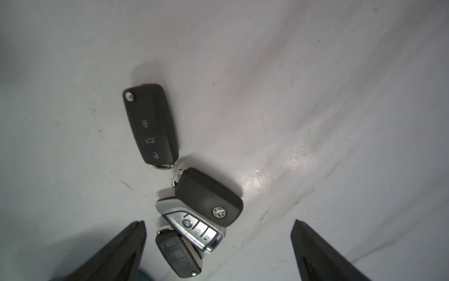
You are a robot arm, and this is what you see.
### how much to move the arm left or right and up or down so it lines up with the car key at 144,98
Report lengths in centimetres. No need to be exact.
Approximately 6cm left and 6cm up.

### From this vantage point, how far off is the car key at 144,98 in centimetres? No need to be exact.
12cm, roughly.

